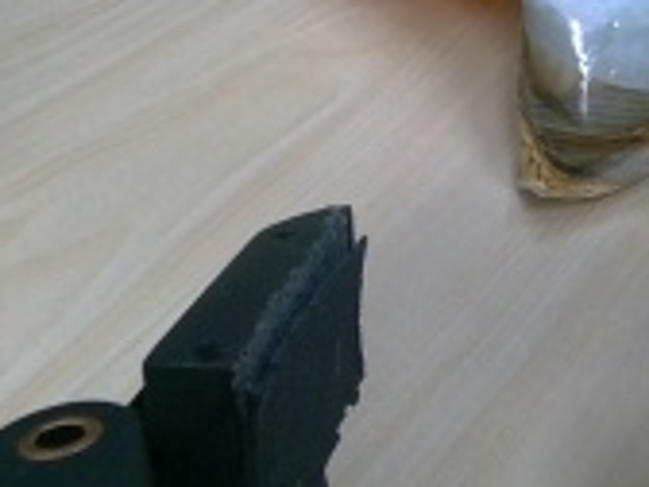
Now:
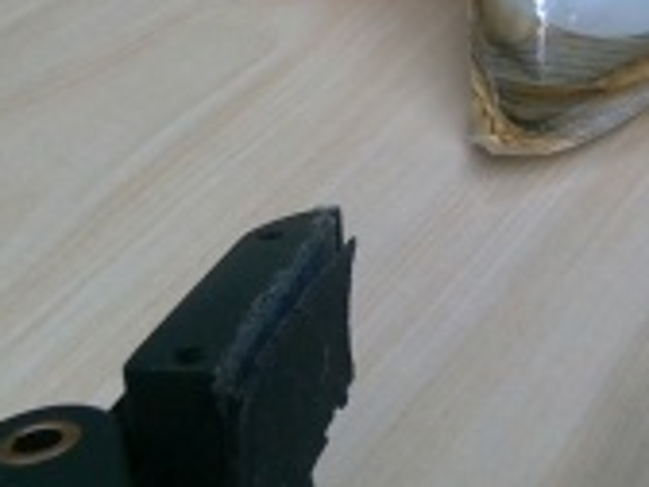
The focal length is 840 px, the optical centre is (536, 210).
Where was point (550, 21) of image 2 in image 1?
[592, 75]
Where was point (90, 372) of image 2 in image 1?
hidden
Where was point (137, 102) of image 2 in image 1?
[212, 145]
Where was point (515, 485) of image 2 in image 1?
out of view
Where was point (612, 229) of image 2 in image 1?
out of view
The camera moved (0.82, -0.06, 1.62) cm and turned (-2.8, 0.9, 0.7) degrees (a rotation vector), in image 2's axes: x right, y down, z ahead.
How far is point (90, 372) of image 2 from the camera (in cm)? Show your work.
Same point in image 1: hidden, so can't triangulate
Depth ≈ 16.4 cm
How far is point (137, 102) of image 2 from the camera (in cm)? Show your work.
Same point in image 1: (212, 145)
Lens distortion: small
Without the rotation = (212, 145) rotated by (2.8, -0.9, -0.7) degrees = (194, 107)
Parallax in x = 194 - 137 = 57 px
Pixels from centre = 194 - 536 = -342 px
Depth = (focal length · move right - pixels from centre · move ahead) / parallax = (840 · 0.82 - (-342) · 1.62) / 57 = (688.8 - (-554.04)) / 57 = 1242.84 / 57 = 21.8 cm
